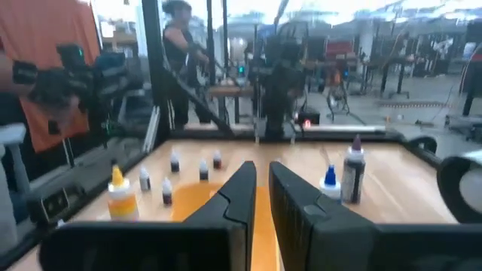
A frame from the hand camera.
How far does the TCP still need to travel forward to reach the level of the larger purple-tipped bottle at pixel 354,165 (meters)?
0.276 m
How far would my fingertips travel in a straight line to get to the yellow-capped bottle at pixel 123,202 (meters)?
0.277 m
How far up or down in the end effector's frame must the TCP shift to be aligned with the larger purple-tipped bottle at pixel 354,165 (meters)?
0.139 m down
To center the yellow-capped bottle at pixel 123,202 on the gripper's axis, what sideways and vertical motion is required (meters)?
0.164 m left and 0.141 m down
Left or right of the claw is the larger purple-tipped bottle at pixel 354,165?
Right
